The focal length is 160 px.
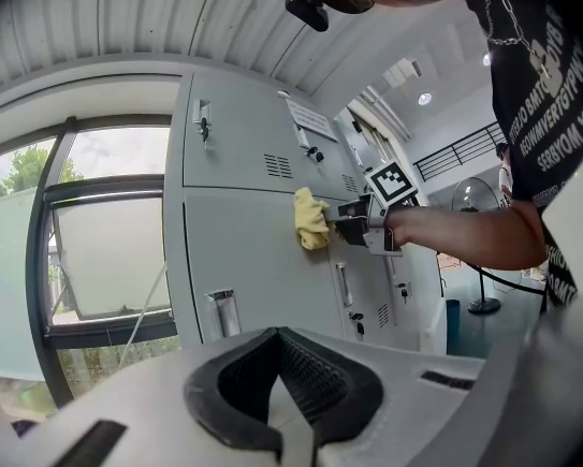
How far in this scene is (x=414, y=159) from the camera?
17.418ft

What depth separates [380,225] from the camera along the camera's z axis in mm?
266

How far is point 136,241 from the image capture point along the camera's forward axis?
28.46 inches

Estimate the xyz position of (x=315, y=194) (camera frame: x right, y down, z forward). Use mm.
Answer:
(62, -101, 420)

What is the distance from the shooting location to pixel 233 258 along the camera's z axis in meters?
0.243

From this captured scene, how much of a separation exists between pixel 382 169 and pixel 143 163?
1.369 metres

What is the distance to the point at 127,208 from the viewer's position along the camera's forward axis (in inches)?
28.51

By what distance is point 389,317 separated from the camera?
47.6cm

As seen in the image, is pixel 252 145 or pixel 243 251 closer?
pixel 243 251

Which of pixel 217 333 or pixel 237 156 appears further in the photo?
pixel 237 156

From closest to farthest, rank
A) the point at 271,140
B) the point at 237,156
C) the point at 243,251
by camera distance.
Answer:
the point at 243,251, the point at 237,156, the point at 271,140

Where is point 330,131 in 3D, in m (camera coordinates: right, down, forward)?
(0.163, -0.417, 0.611)

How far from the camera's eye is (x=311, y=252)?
0.349 metres

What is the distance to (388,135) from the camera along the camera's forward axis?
507.2 cm

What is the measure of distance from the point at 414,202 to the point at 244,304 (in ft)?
1.128

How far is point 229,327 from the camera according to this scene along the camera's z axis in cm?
19.7

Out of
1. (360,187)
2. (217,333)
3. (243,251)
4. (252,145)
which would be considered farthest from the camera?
(360,187)

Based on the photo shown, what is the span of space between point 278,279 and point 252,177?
212 mm

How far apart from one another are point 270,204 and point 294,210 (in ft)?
0.199

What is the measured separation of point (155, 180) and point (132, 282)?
2.099 feet

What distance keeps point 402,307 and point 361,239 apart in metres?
0.450

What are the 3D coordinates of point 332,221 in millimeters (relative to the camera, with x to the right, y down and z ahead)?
(84, -25, 331)

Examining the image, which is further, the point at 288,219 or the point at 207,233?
the point at 288,219
